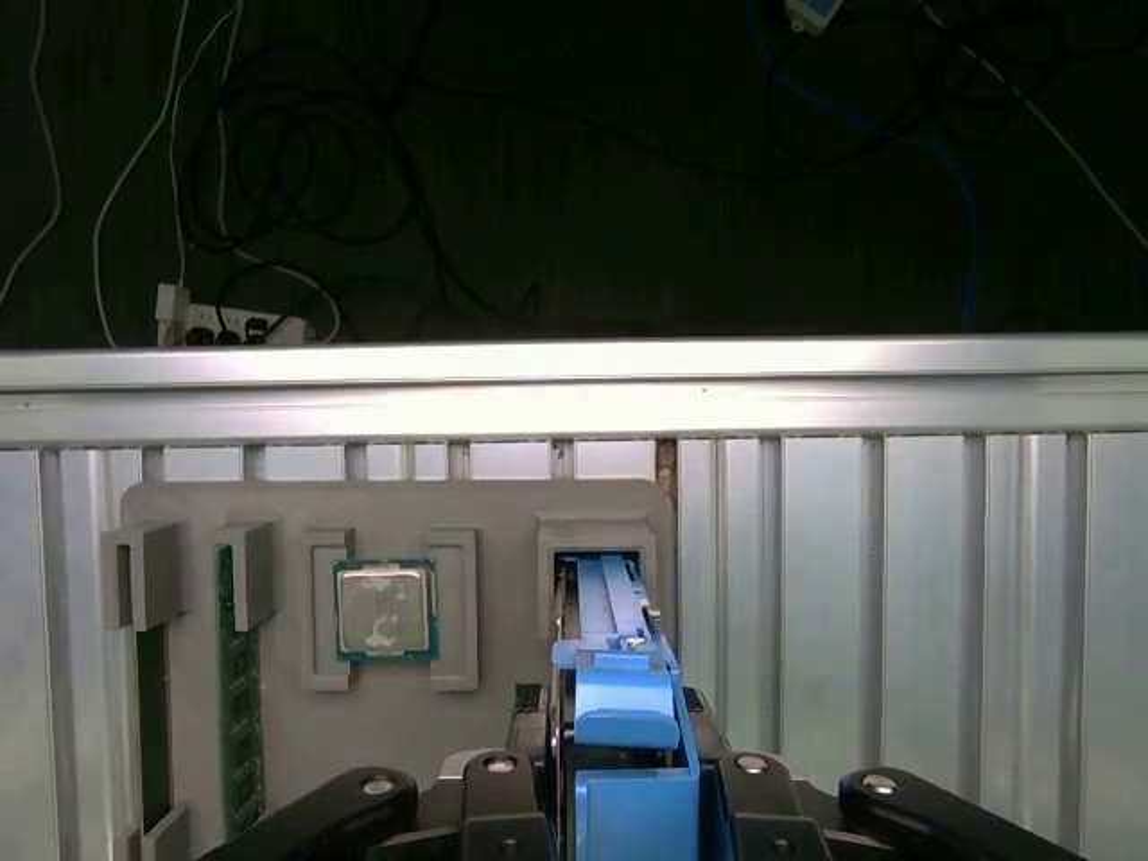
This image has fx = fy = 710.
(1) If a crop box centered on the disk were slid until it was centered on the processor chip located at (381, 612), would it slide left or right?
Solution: Left
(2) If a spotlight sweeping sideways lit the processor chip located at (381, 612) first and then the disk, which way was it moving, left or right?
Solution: Right
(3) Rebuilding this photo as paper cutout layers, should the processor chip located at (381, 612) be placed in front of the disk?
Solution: No
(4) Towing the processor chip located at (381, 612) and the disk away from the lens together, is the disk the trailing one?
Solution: Yes
